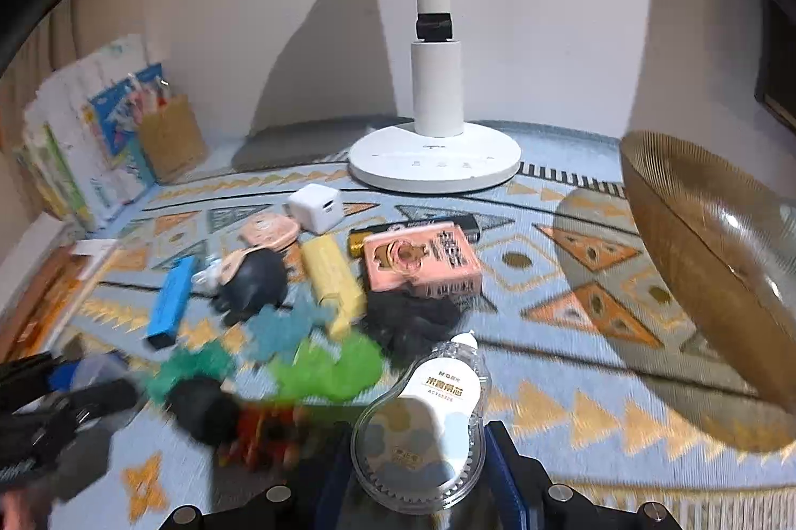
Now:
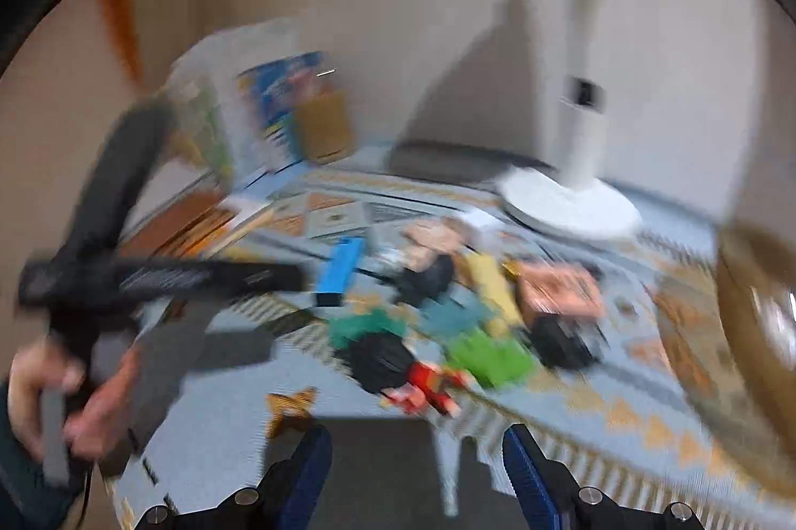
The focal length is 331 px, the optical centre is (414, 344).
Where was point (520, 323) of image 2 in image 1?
[363, 315]
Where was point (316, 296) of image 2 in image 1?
[148, 340]
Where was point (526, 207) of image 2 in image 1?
[375, 168]
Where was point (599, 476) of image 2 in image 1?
hidden
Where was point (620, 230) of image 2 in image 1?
[500, 171]
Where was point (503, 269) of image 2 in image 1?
[347, 249]
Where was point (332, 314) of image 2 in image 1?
[165, 358]
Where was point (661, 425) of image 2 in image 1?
[593, 407]
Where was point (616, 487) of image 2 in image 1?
hidden
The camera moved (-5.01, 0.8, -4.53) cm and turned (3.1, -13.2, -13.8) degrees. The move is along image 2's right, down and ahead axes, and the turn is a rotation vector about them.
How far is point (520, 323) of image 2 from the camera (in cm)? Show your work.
In image 1: (363, 315)
Lens distortion: small
Corrected for the turn = (363, 315) rotated by (-3.1, 13.2, 13.8) degrees = (445, 331)
Disparity in x = 445 - 520 = -75 px
Pixels from centre = 445 - 414 = 31 px
Depth = (focal length * move right - pixels from centre * move ahead) / disparity = (331 * (-5.01) - 31 * (-4.53)) / (-75) = (-1658.31 - (-140.43)) / (-75) = -1517.88 / (-75) = 20.2 cm
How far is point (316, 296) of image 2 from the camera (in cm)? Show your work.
In image 1: (148, 340)
Lens distortion: too large to triangulate
Depth by eye: about 24.1 cm
